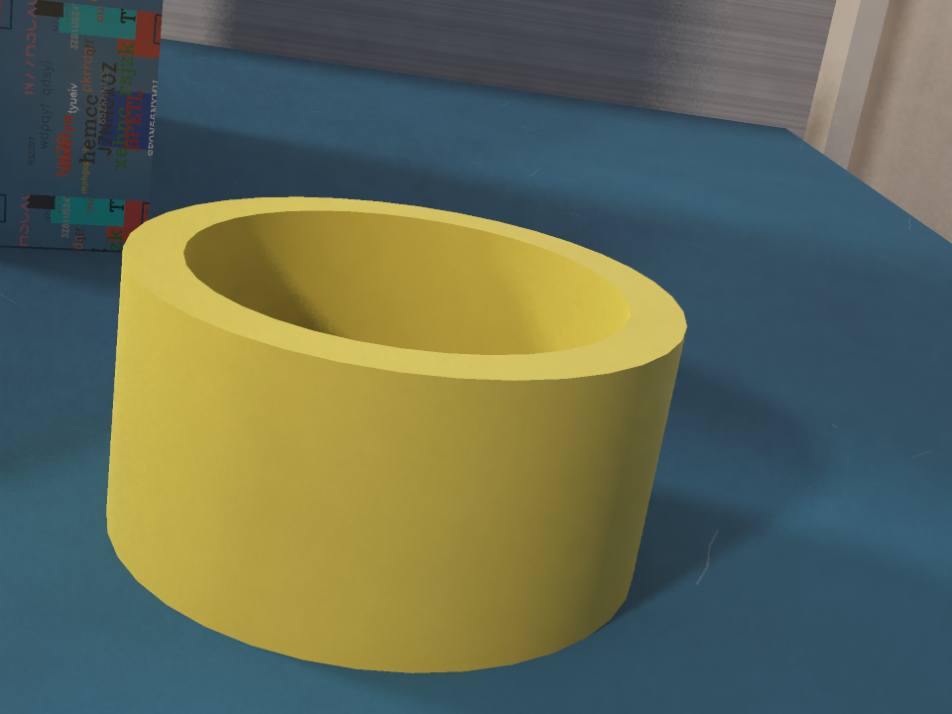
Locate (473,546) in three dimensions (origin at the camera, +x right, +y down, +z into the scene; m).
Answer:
(0.000, 0.028, 0.195)

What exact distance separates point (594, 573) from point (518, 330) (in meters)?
0.066

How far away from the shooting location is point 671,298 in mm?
237

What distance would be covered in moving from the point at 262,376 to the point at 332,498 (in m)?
0.020

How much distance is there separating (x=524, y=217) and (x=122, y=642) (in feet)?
1.004

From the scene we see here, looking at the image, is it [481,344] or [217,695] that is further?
[481,344]

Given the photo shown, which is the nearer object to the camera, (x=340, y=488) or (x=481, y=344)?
(x=340, y=488)

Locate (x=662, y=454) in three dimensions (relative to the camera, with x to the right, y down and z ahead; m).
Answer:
(0.041, 0.022, 0.294)

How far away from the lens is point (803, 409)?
33.6 cm

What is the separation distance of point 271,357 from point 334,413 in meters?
0.012

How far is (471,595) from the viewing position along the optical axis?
198 millimetres

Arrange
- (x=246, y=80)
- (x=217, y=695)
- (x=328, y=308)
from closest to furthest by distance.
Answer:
(x=217, y=695)
(x=328, y=308)
(x=246, y=80)

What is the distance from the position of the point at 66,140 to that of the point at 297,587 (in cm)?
20.0

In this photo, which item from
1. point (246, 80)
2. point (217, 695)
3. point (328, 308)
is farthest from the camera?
point (246, 80)

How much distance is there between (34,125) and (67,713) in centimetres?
21.1

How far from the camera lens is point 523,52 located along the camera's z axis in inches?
29.89

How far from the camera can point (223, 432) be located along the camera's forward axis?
193 mm

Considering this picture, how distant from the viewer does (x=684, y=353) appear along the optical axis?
1.190 ft

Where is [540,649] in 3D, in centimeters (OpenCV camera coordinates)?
(1.0, 4.6, 21.0)

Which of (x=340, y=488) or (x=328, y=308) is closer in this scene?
(x=340, y=488)

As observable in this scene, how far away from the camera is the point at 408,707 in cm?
19.2

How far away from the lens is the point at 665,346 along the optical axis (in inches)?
8.32

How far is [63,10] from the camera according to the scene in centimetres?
34.2
